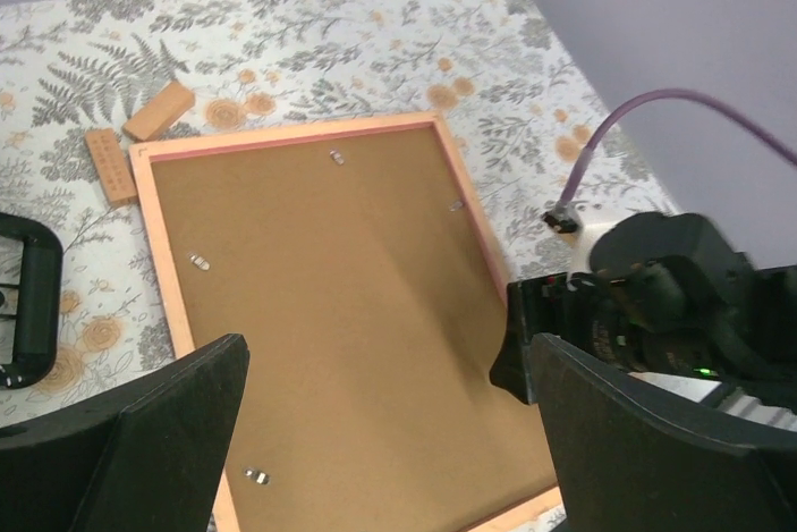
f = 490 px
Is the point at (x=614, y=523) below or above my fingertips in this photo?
below
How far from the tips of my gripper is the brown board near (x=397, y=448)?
31.6cm
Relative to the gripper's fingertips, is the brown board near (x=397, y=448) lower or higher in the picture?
lower
